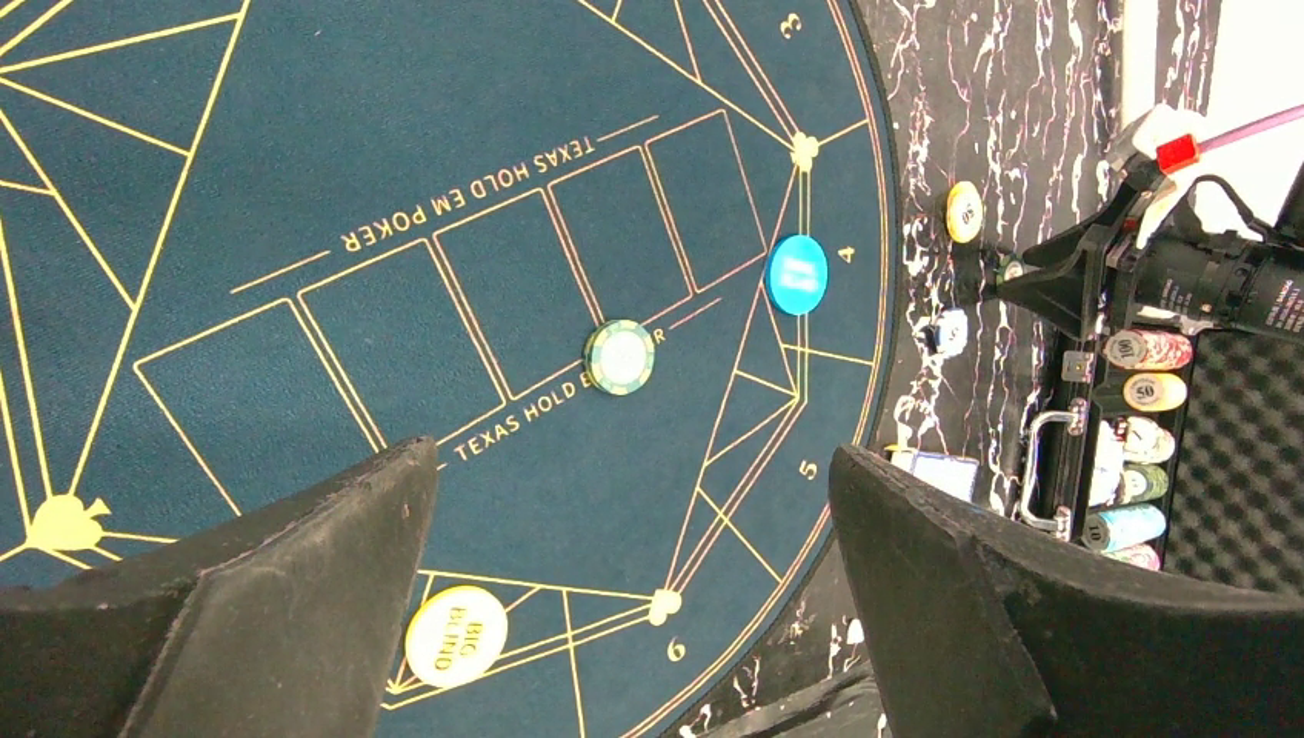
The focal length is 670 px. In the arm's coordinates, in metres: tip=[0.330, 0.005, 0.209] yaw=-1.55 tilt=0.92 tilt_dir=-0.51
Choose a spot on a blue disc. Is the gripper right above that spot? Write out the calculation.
Blue disc: pixel (798, 262)
Spot straight below the gripper: (407, 372)
Gap right in the picture ~ 0.240 m
Gap up in the picture ~ 0.056 m
Picture right, in the arm's axes = (cos(yaw), sin(yaw)) = (cos(-1.55), sin(-1.55)) = (0.021, -1.000)
Picture up, in the arm's axes = (-sin(yaw), cos(yaw)) = (1.000, 0.021)
Move = gap right * picture right + gap up * picture up = 0.240 * (0.021, -1.000) + 0.056 * (1.000, 0.021) = (0.061, -0.239) m
Target = tip + move = (0.330, 0.005) + (0.061, -0.239) = (0.391, -0.234) m
Distance to move = sqrt(0.061**2 + (-0.239)**2) = 0.247 m
Lined up (within 0.02 m)? 0.247 >= 0.02, so no
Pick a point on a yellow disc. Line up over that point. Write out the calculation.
Yellow disc: pixel (454, 641)
Spot straight below the gripper: (407, 372)
Gap right in the picture ~ 0.017 m
Gap up in the picture ~ -0.135 m
Picture right, in the arm's axes = (cos(yaw), sin(yaw)) = (cos(-1.55), sin(-1.55)) = (0.021, -1.000)
Picture up, in the arm's axes = (-sin(yaw), cos(yaw)) = (1.000, 0.021)
Move = gap right * picture right + gap up * picture up = 0.017 * (0.021, -1.000) + (-0.135) * (1.000, 0.021) = (-0.135, -0.020) m
Target = tip + move = (0.330, 0.005) + (-0.135, -0.020) = (0.195, -0.015) m
Distance to move = sqrt((-0.135)**2 + (-0.020)**2) = 0.136 m
Lined up before moving (within 0.02 m)? 0.136 >= 0.02, so no
